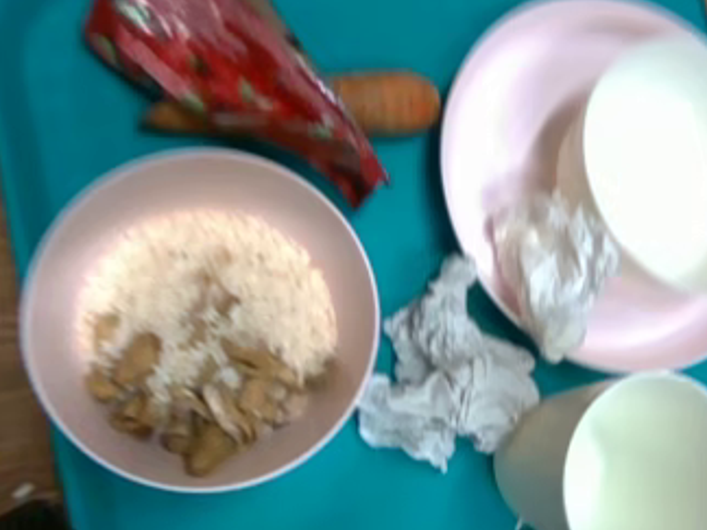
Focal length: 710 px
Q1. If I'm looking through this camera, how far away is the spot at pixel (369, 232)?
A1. About 31.8 cm.

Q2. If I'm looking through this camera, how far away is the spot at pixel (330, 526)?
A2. About 28.9 cm.

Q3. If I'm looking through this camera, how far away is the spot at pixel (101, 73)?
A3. About 30.6 cm.

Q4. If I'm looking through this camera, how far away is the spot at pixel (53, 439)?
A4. About 26.6 cm.

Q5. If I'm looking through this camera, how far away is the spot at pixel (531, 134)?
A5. About 33.8 cm.

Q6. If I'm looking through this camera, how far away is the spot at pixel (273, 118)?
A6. About 27.2 cm.

